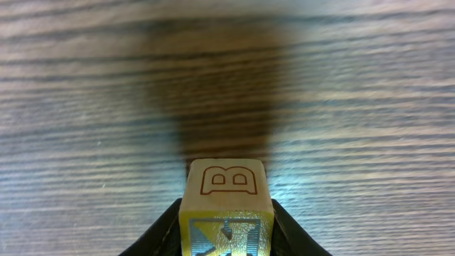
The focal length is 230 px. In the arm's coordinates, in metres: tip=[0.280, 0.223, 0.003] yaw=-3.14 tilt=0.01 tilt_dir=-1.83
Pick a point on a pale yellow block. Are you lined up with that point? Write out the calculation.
Pale yellow block: pixel (226, 207)
Where the gripper would land: (224, 211)
Offset right in the picture ≈ 0.000 m
Offset up in the picture ≈ 0.016 m
Picture right, in the arm's axes = (cos(yaw), sin(yaw)) = (cos(-3.14), sin(-3.14)) = (-1.000, -0.002)
Picture up, in the arm's axes = (-sin(yaw), cos(yaw)) = (0.002, -1.000)
Move = offset right · picture right + offset up · picture up = 0.000 · (-1.000, -0.002) + 0.016 · (0.002, -1.000) = (0.000, -0.016) m
Goal = tip + move = (0.280, 0.223) + (0.000, -0.016) = (0.280, 0.207) m
Length of the move = √(0.000² + (-0.016)²) = 0.016 m
Lined up (within 0.02 m)? 0.016 < 0.02, so yes
